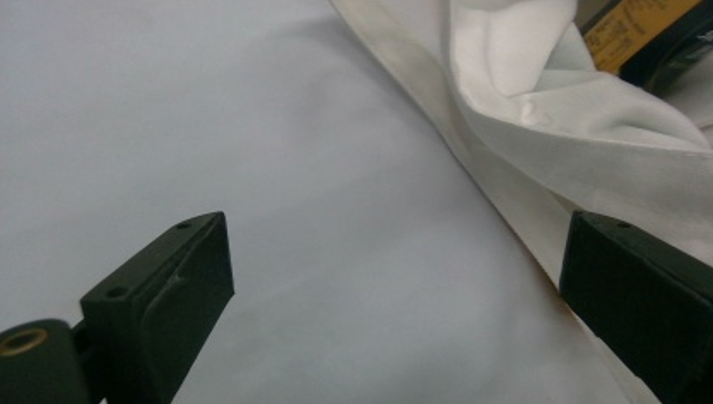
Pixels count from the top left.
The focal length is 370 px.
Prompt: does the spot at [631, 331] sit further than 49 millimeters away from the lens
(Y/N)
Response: Y.

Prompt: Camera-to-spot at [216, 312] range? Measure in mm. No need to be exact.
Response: 87 millimeters.

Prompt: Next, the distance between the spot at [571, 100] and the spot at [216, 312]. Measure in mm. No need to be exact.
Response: 165 millimeters.

